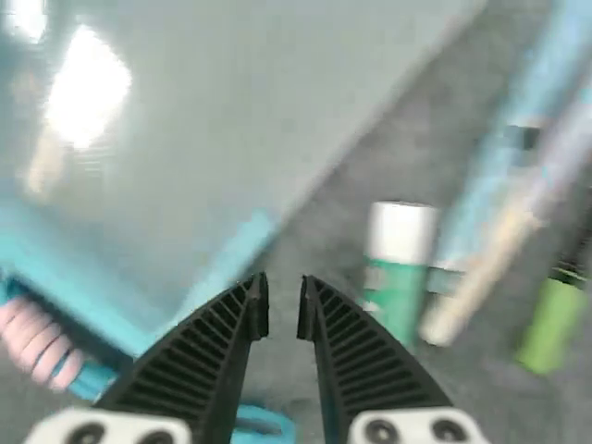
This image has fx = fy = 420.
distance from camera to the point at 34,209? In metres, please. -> 0.156
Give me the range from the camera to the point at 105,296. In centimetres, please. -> 16.4
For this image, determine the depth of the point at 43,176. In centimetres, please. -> 15.4
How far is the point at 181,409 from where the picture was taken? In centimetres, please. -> 8.0
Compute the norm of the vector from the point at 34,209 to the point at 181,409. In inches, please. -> 4.5
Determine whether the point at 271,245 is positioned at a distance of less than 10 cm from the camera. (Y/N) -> N
